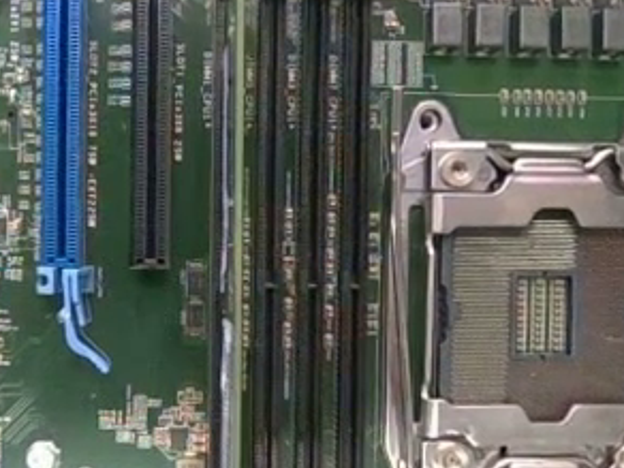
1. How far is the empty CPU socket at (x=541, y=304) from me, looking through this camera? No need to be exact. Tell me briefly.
Depth: 0.21 metres.
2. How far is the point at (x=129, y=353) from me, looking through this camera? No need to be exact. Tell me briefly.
Depth: 0.20 metres.
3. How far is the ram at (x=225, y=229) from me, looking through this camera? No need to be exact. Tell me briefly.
Depth: 0.20 metres.
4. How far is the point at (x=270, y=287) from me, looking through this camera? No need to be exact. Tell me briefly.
Depth: 0.20 metres.
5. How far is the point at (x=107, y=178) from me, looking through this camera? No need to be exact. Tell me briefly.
Depth: 0.20 metres.
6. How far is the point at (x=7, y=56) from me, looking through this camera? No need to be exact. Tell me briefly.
Depth: 0.20 metres.
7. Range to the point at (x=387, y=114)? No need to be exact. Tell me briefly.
Somewhere near 0.21 metres.
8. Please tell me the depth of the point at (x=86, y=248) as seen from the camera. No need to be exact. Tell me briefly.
About 0.20 metres.
